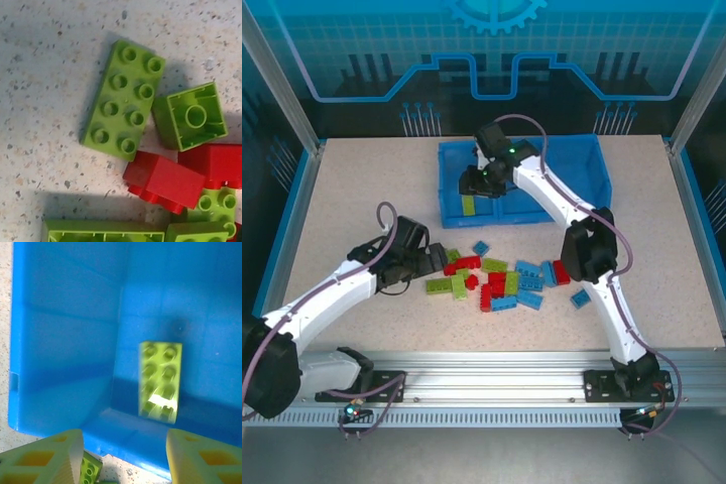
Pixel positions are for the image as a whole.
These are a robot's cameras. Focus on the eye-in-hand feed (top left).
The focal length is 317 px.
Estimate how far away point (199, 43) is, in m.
0.200
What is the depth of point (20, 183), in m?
0.174
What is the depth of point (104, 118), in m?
0.175
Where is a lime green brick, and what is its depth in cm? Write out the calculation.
Pixel: (123, 99)
Opposite edges: (105, 153), (142, 46)
Size in pixels = √((142 − 105)² + (153 − 46)²) = 113 px
Physical size ≈ 6.4 cm
Distance from the camera = focal length × physical size ÷ size in pixels = 317 × 6.4 ÷ 113 = 18.0 cm
